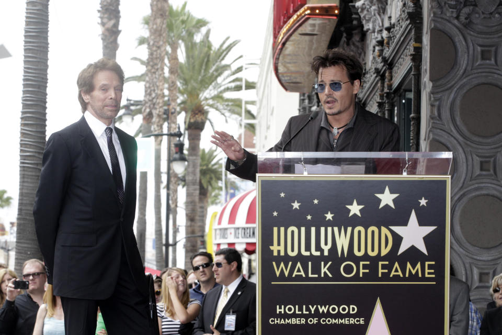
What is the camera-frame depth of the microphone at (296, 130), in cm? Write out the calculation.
Edges: (320, 111), (283, 151)
True span across the line of sight ≈ 33.1 cm
Apparent span = √((320 - 283)² + (151 - 111)²) = 54 px
Focal length ≈ 690 px
Depth = focal length · true span / apparent span = 690 · 33.1 / 54 = 422.9 cm
